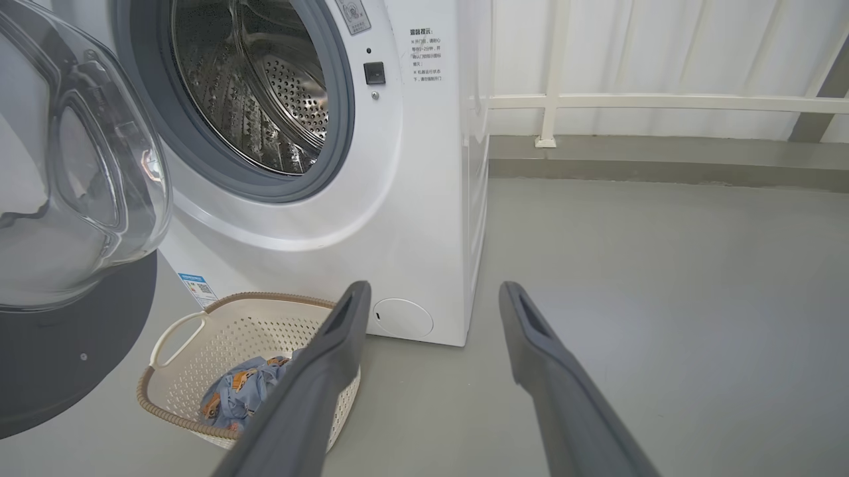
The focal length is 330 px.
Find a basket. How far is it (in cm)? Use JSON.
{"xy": [263, 325], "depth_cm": 56.5}
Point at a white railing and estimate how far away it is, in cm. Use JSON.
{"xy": [549, 101], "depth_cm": 99.2}
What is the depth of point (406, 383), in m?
0.517
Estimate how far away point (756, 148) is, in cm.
95.2
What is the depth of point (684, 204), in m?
0.865
